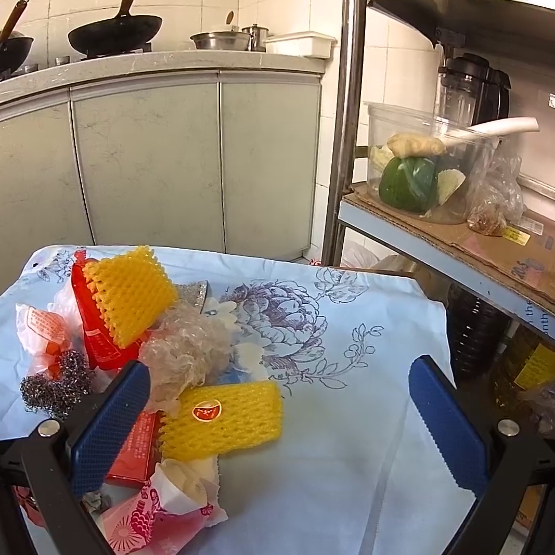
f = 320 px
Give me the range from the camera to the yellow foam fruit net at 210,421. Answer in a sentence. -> From the viewpoint of this photo, the yellow foam fruit net at 210,421 is 17.7 cm away.
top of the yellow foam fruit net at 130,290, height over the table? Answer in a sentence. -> The top of the yellow foam fruit net at 130,290 is 11.0 cm above the table.
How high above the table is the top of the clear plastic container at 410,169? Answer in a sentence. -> The top of the clear plastic container at 410,169 is 17.9 cm above the table.
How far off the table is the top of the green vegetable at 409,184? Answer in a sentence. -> The top of the green vegetable at 409,184 is 11.9 cm above the table.
